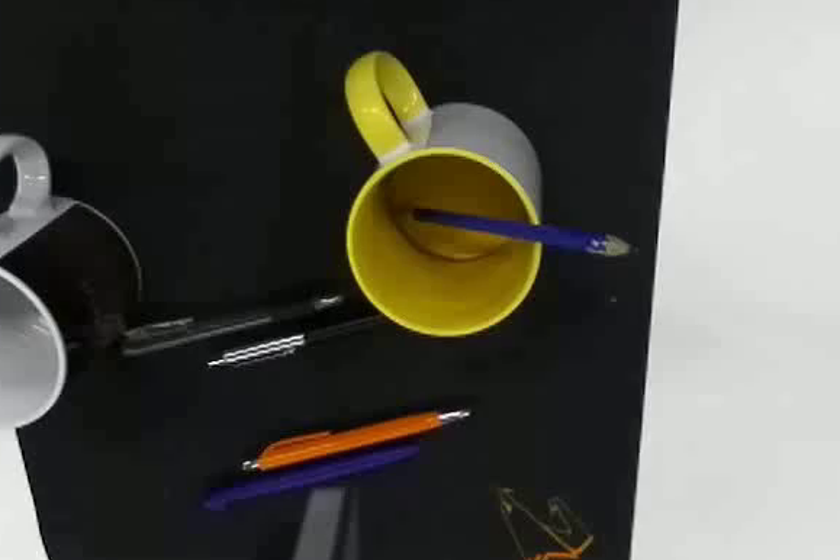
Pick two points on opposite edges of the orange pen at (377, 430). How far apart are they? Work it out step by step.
Actual size ≈ 13.8 cm
Endpoints: (242, 463), (465, 410)
Size in pixels = √((465 - 242)² + (463 - 410)²) = 229 px
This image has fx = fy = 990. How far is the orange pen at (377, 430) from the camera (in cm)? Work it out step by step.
Distance = focal length · actual size / size in pixels = 990 · 13.8 / 229 = 59.7 cm
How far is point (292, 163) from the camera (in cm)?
50.3
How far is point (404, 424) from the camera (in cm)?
55.9
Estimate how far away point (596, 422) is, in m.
0.55
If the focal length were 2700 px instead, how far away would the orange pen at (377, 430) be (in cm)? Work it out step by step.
Distance = focal length · actual size / size in pixels = 2700 · 13.8 / 229 = 162.7 cm
